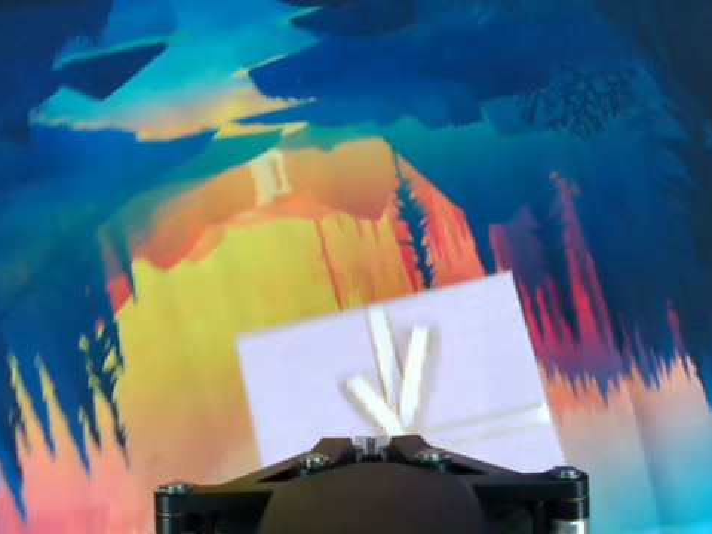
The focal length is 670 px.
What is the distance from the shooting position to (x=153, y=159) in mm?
418

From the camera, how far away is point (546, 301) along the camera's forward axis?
0.432m

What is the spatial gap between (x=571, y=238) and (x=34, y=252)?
336 millimetres

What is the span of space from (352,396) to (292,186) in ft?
0.487

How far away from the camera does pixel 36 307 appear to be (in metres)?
0.416

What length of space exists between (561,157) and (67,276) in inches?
12.55

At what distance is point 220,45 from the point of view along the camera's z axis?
0.419 m

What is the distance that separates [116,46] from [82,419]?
22.9cm

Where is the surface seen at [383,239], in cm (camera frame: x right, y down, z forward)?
(1.8, -1.8, 42.6)

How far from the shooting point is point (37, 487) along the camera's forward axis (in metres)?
0.418

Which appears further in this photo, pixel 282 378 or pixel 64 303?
pixel 64 303

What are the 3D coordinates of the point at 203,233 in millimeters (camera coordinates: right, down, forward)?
(-95, -21, 421)

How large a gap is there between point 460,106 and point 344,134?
3.00 inches

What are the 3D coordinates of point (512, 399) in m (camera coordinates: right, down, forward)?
(0.080, 0.068, 0.338)

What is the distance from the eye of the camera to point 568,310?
433 millimetres

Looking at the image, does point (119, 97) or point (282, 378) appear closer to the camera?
point (282, 378)

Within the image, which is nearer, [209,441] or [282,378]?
[282,378]

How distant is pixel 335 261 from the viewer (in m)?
0.425

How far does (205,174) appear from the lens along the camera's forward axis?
420 mm

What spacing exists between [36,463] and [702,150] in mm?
468

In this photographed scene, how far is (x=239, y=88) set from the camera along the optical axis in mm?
420
